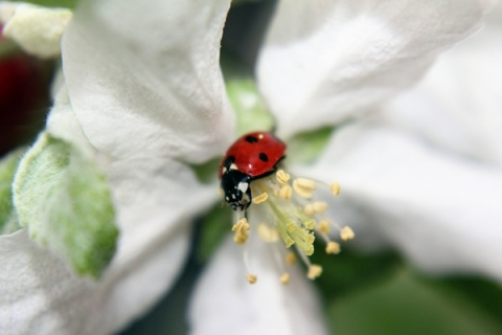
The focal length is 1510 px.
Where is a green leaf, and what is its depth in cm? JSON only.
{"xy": [66, 204], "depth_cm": 10.9}
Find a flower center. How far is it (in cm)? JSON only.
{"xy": [290, 220], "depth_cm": 12.6}
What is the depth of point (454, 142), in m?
0.150
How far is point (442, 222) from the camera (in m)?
0.137
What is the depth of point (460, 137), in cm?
15.0
